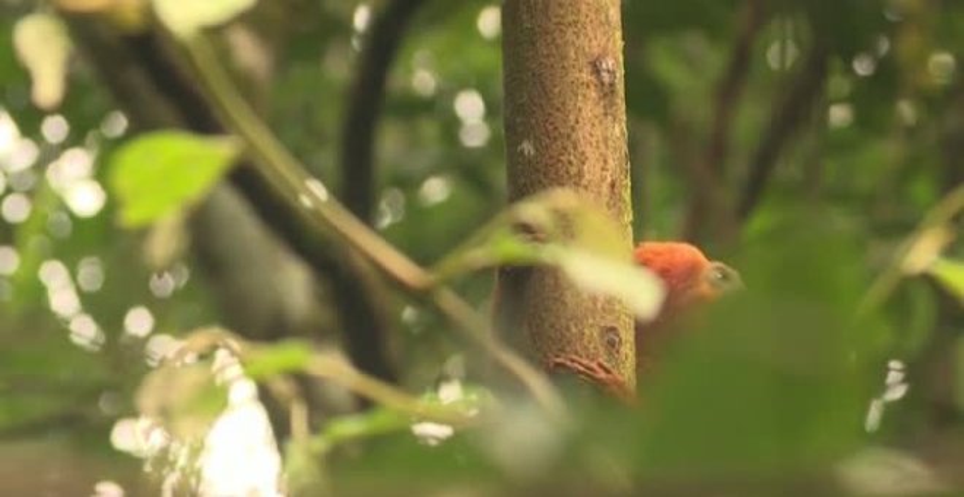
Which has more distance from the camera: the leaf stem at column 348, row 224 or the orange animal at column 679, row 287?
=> orange animal
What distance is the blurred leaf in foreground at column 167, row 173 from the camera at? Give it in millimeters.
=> 987
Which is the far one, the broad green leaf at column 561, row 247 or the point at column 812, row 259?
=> broad green leaf at column 561, row 247
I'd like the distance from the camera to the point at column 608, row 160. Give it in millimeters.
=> 1154
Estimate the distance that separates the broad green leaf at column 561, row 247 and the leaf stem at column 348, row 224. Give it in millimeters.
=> 196
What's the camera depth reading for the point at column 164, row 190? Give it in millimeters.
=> 983
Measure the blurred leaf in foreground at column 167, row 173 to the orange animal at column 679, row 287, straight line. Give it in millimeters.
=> 538
